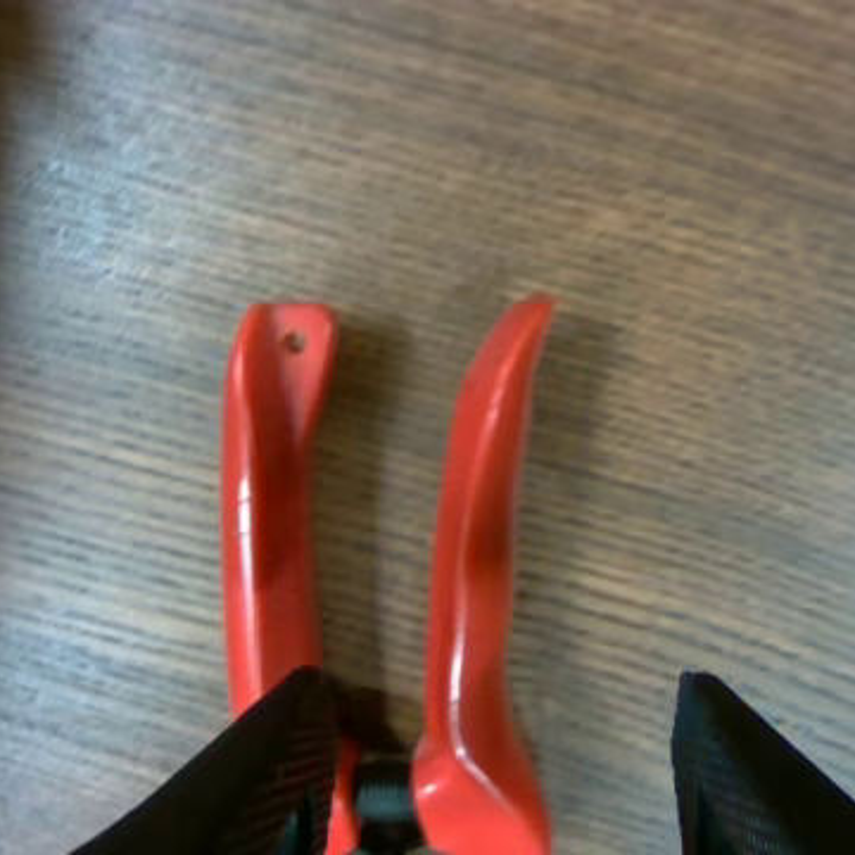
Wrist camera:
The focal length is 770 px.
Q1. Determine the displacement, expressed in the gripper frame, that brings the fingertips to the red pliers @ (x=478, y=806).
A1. left: 4 millimetres, down: 35 millimetres, forward: 14 millimetres

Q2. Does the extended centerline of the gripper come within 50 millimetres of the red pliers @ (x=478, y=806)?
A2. yes

